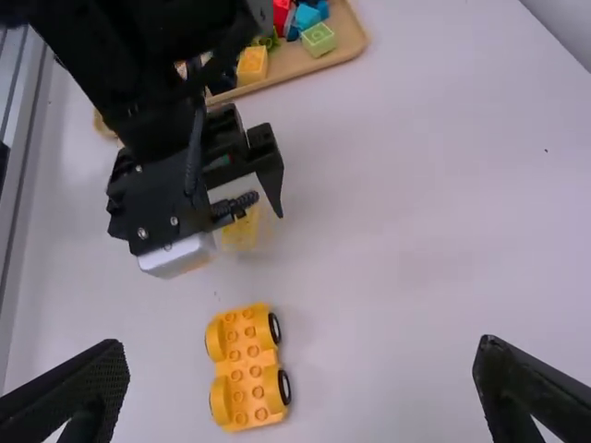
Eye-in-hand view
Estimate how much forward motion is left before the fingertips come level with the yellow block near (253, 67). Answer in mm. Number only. 421
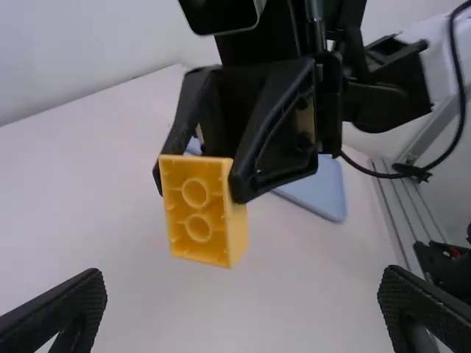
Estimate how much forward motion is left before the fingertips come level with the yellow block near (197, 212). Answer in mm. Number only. 33
